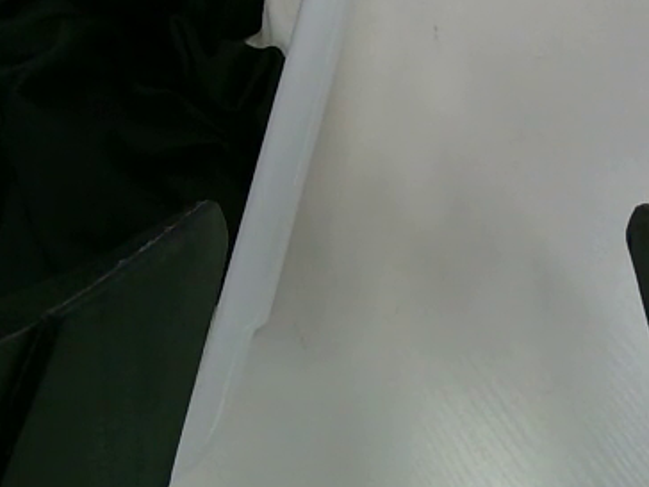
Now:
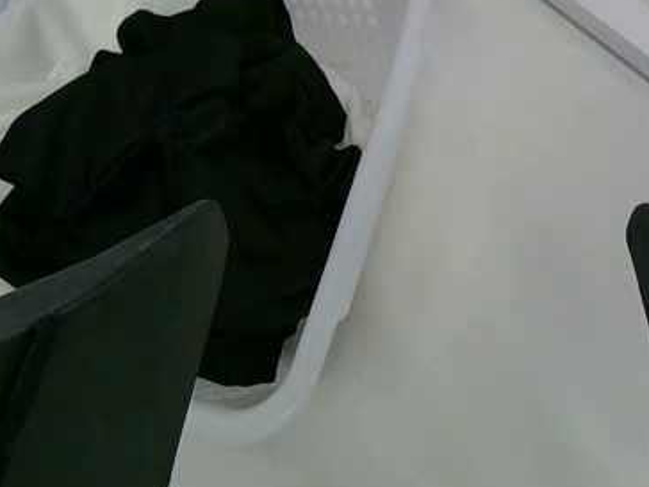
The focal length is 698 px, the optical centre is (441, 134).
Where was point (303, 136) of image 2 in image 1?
[201, 38]
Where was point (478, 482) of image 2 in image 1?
[447, 463]
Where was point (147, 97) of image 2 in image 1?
out of view
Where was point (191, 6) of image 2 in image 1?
out of view
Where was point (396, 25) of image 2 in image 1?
out of view
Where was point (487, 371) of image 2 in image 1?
[458, 331]
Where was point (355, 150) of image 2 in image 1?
[276, 54]
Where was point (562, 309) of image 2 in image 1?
[552, 255]
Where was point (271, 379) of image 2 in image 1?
hidden
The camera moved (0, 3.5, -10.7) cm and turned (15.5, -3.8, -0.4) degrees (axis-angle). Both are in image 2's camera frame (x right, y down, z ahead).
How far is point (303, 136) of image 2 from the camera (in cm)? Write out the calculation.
In image 1: (201, 38)
Lens distortion: small
Corrected for the turn = (201, 38) rotated by (-15.5, 3.8, 0.4) degrees = (252, 227)
Disparity in y = 227 - 136 = 91 px
Pixels from centre = 227 - 134 = 93 px
Depth = (focal length * move down - pixels from centre * move ahead) / disparity = (698 * 3.5 - 93 * (-10.7)) / 91 = (2443 - (-995.1)) / 91 = 3438.1 / 91 = 37.8 cm
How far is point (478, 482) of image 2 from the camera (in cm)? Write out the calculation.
In image 1: (447, 463)
Lens distortion: small
Corrected for the turn = (447, 463) rotated by (-15.5, 3.8, 0.4) degrees = (496, 737)
Disparity in y = 737 - 482 = 255 px
Pixels from centre = 737 - 134 = 603 px
Depth = (focal length * move down - pixels from centre * move ahead) / disparity = (698 * 3.5 - 603 * (-10.7)) / 255 = (2443 - (-6452.1)) / 255 = 8895.1 / 255 = 34.9 cm
